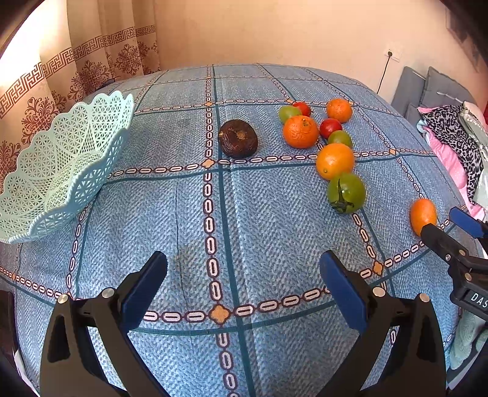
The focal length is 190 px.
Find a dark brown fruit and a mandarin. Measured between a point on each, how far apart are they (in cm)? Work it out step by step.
Dark brown fruit: at (238, 138), depth ≈ 16.8 cm
Mandarin: at (300, 131), depth ≈ 17.2 cm
Offset across the image ≈ 6.3 cm
Depth offset = 17.2 - 16.8 = 0.4 cm
Total distance = √(offset across the image² + depth offset²) = √(6.3² + 0.4²) = 6.3 cm
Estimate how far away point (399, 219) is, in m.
0.142
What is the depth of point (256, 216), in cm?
14.3
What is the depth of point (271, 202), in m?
0.152
